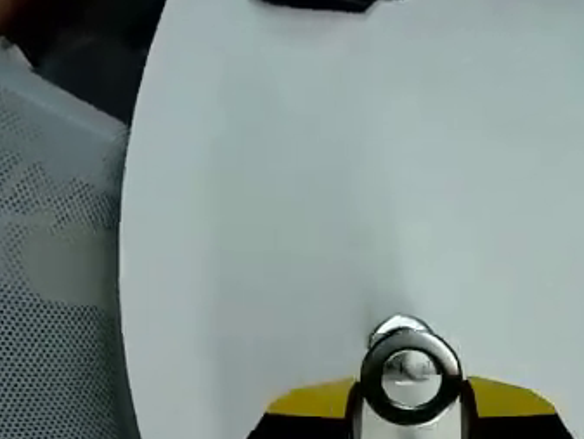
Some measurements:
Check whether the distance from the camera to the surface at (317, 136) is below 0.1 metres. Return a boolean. False
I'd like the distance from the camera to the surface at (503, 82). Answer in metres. The camera is 0.224 metres from the surface at (503, 82).
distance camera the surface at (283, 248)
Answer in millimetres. Around 210 millimetres.
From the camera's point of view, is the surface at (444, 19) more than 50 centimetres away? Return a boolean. False
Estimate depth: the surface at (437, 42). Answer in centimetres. Maybe 24.2 centimetres.
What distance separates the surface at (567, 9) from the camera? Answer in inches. Roughly 9.6 inches from the viewpoint.
